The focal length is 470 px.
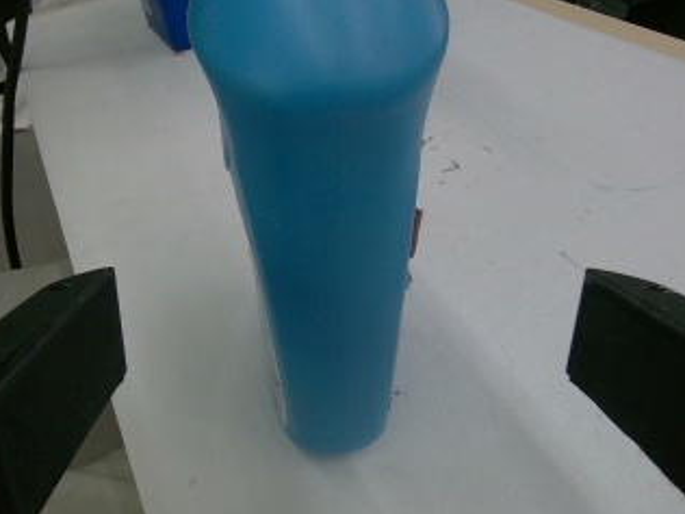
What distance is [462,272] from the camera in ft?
0.848

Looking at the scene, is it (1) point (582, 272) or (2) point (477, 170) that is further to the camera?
(2) point (477, 170)

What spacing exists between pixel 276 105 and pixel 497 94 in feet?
1.168

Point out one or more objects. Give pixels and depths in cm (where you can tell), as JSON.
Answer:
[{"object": "white table sheet", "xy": [545, 194], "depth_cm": 30.4}, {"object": "blue box", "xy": [170, 22], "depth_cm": 43.8}, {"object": "black cable", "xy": [9, 139]}, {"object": "blue plastic bottle", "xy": [326, 215], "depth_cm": 9.7}]

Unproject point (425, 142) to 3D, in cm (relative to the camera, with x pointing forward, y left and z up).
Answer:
(34.4, -5.9, 8.2)

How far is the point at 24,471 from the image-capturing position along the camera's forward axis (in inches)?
2.31

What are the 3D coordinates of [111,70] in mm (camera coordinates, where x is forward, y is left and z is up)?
(435, 223, 180)

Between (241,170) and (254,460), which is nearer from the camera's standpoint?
(241,170)

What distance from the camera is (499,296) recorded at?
24.8cm

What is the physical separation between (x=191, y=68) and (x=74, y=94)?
0.355 feet

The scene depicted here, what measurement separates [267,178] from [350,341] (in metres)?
0.057

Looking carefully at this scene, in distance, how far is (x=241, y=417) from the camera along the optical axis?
0.660 ft

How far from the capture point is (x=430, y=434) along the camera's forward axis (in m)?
0.197

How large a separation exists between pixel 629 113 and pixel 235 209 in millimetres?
299

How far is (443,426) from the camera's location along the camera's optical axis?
0.657ft

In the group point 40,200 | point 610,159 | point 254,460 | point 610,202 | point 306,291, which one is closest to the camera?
point 306,291

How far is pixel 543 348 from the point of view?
0.227m

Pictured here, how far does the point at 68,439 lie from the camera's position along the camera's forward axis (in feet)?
0.227
